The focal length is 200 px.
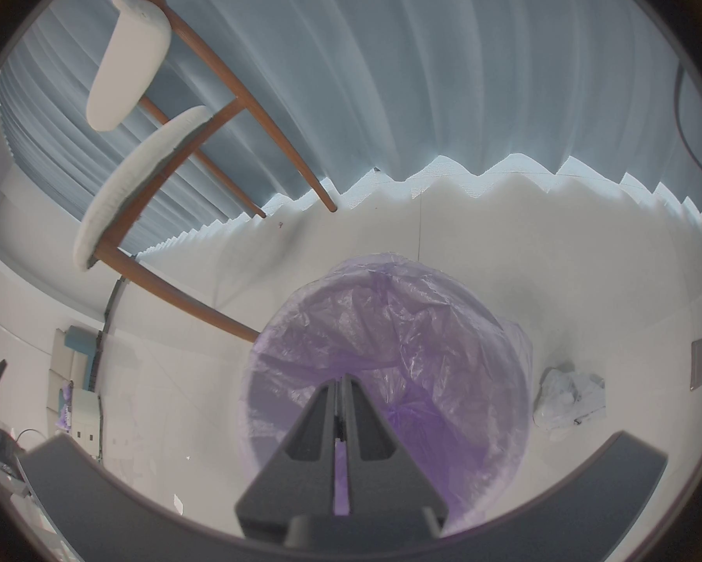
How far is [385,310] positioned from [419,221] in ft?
1.24

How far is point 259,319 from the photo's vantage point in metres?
0.53

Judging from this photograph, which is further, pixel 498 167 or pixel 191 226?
pixel 191 226

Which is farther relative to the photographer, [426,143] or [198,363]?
[198,363]

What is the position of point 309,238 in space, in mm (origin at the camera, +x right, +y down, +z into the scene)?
(-126, -130, 597)

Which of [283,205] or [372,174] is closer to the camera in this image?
[372,174]

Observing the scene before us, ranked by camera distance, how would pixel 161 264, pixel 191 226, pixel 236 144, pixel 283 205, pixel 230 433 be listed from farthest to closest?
pixel 161 264
pixel 191 226
pixel 283 205
pixel 236 144
pixel 230 433

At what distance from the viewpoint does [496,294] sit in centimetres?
33.4

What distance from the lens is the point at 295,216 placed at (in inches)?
26.81

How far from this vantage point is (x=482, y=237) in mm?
392

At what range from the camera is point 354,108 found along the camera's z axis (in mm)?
385

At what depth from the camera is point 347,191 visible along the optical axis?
2.062 ft

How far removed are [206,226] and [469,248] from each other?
1.30 m

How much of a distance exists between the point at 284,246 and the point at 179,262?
0.91 meters

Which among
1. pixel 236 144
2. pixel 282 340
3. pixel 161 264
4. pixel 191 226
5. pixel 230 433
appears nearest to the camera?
pixel 282 340

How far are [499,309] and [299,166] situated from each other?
54.8 centimetres

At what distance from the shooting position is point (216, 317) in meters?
0.32

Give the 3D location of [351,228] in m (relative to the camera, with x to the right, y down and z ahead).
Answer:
(0.002, -0.143, 0.547)

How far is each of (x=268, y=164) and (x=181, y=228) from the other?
949 mm

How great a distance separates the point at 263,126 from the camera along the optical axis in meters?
0.35

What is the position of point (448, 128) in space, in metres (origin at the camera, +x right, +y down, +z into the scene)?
(0.237, -0.363, 0.387)

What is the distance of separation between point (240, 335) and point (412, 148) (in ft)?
1.90

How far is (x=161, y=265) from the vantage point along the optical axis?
3.812ft
